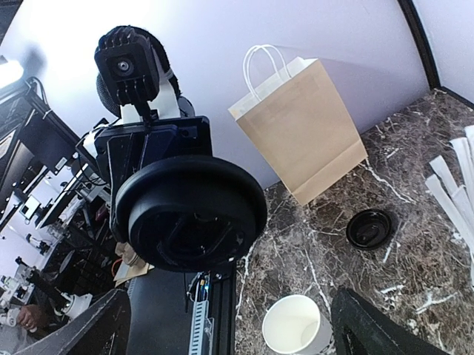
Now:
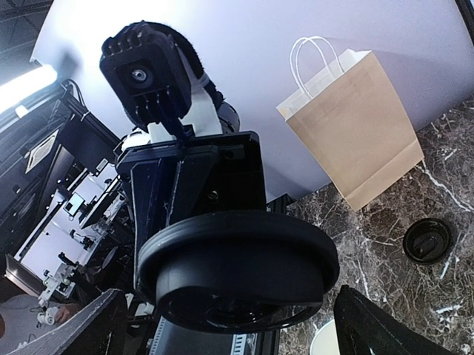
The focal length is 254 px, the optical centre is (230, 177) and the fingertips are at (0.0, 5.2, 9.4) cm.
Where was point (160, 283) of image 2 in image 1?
[133, 214]
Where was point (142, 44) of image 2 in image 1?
[129, 42]
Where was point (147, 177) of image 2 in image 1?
[120, 146]
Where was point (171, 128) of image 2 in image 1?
[141, 109]
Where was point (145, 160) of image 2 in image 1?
[119, 134]
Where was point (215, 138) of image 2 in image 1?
[174, 120]
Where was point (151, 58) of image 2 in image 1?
[134, 53]
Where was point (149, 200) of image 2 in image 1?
[123, 162]
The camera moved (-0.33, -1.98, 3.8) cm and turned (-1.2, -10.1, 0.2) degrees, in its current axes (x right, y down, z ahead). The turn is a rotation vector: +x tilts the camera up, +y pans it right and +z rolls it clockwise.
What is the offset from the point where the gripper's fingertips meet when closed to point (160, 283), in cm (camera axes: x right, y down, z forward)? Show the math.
In image 1: (133, 214)
Lens distortion: too large to triangulate
Estimated depth ≈ 8.9 cm
Right of the camera ≈ -2.7 cm
Down from the camera ≈ 4.1 cm
From the fingertips = (right, down, depth) - fingertips = (-2.7, 4.1, 8.9) - (0.0, 5.2, 9.4) = (-2.7, -1.1, -0.5) cm
Between the fingers? maybe
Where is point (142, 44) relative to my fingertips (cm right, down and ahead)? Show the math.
In image 1: (129, 42)
Lens distortion: too large to triangulate
Estimated depth ≈ 10.2 cm
Right of the camera ≈ -4.1 cm
Down from the camera ≈ -6.2 cm
From the fingertips = (right, down, depth) - fingertips = (-4.1, -6.2, 10.2) - (0.0, 5.2, 9.4) = (-4.1, -11.4, 0.8) cm
Between the fingers? no
